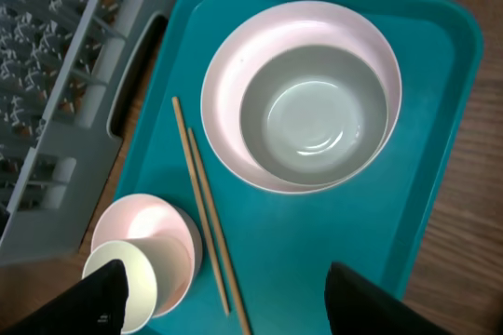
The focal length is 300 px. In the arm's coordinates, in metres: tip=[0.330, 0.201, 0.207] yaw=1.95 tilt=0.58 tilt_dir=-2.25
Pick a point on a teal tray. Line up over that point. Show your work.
Teal tray: at (354, 223)
Where the gripper would land: (291, 216)
Error right in the image ≈ 0.058 m
Error up in the image ≈ -0.005 m
Image right, in the arm's axes = (cos(yaw), sin(yaw)) = (cos(1.95), sin(1.95)) = (-0.370, 0.929)
Image up, in the arm's axes = (-sin(yaw), cos(yaw)) = (-0.929, -0.370)
Move = error right * image right + error up * image up = 0.058 * (-0.370, 0.929) + (-0.005) * (-0.929, -0.370) = (-0.017, 0.056) m
Target = tip + move = (0.330, 0.201) + (-0.017, 0.056) = (0.313, 0.257) m
Distance to move = sqrt((-0.017)^2 + 0.056^2) = 0.059 m
Lined up to begin with (within 0.02 m)? 0.059 >= 0.02, so no
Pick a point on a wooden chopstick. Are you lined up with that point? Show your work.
Wooden chopstick: at (174, 100)
Where the gripper would land: (291, 216)
Error right in the image ≈ -0.129 m
Error up in the image ≈ 0.126 m
Image right, in the arm's axes = (cos(yaw), sin(yaw)) = (cos(1.95), sin(1.95)) = (-0.370, 0.929)
Image up, in the arm's axes = (-sin(yaw), cos(yaw)) = (-0.929, -0.370)
Move = error right * image right + error up * image up = -0.129 * (-0.370, 0.929) + 0.126 * (-0.929, -0.370) = (-0.069, -0.166) m
Target = tip + move = (0.330, 0.201) + (-0.069, -0.166) = (0.261, 0.035) m
Distance to move = sqrt((-0.069)^2 + (-0.166)^2) = 0.180 m
Lined up (within 0.02 m)? 0.180 >= 0.02, so no
